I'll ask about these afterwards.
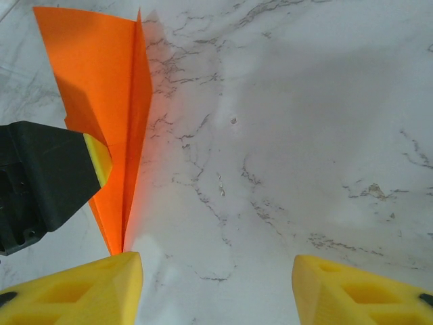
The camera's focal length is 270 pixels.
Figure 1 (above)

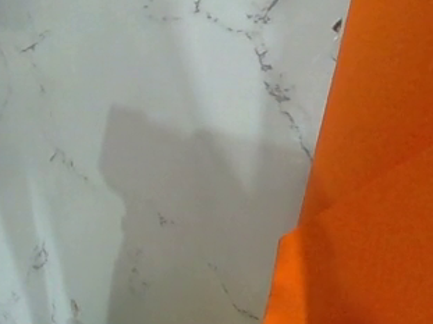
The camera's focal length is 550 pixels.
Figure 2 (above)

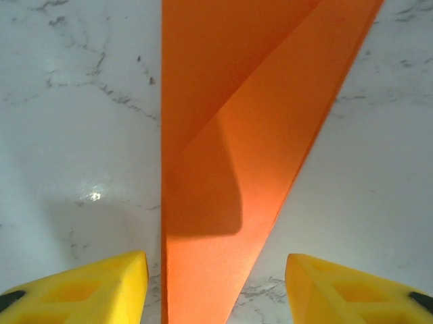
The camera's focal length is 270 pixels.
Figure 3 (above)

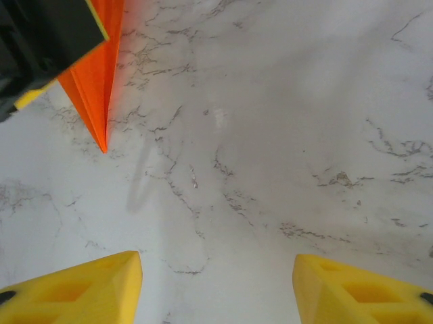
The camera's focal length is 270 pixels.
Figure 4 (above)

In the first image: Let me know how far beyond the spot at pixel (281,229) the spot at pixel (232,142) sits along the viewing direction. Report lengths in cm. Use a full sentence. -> The depth gap between the spot at pixel (281,229) and the farther spot at pixel (232,142) is 2.5 cm.
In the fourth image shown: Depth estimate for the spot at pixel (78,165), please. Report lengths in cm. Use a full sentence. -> Relative to the camera, the spot at pixel (78,165) sits at a depth of 22.4 cm.
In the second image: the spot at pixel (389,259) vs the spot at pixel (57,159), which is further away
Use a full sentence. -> Between the spot at pixel (389,259) and the spot at pixel (57,159), the greater distance from the camera belongs to the spot at pixel (57,159).
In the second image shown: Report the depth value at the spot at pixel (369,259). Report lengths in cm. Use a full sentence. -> The scene depth at the spot at pixel (369,259) is 8.4 cm.
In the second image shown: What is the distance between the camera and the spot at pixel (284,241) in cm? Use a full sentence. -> The spot at pixel (284,241) has a depth from the camera of 9.8 cm.
